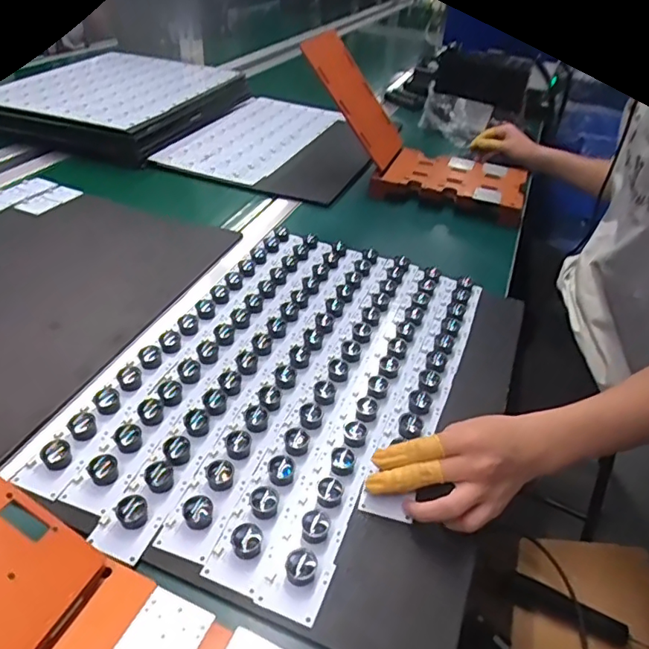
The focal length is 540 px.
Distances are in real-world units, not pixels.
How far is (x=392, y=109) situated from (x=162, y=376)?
109.3 cm

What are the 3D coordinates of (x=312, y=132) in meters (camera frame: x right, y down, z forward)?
(-0.024, -0.395, 1.115)

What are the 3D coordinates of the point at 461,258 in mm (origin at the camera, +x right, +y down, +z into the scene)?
(214, -103, 853)

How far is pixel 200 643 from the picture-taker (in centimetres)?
32.9

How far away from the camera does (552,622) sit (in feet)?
3.02

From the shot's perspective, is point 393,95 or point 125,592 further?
point 393,95

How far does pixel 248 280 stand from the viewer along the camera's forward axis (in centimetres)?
67.9

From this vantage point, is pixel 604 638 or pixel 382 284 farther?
pixel 604 638

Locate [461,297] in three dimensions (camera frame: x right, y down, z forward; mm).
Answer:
(168, -33, 665)

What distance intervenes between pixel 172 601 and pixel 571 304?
2.669 ft

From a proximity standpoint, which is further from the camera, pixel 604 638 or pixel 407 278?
pixel 604 638

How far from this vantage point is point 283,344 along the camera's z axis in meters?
0.59

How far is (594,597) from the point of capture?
0.91 metres

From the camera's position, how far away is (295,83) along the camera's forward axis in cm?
133.4

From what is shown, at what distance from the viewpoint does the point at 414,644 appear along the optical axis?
0.36m

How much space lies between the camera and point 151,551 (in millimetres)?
402

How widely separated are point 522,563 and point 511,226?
0.62 meters

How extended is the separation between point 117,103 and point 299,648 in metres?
0.99

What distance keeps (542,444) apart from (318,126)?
88.0 centimetres

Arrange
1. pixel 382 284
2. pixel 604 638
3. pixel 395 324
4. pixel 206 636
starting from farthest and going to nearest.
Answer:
pixel 604 638
pixel 382 284
pixel 395 324
pixel 206 636

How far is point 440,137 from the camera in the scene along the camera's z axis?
116.3 centimetres

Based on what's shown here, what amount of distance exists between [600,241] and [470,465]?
71.0cm

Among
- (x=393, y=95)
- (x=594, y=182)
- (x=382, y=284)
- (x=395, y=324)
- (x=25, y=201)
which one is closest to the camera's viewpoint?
(x=395, y=324)
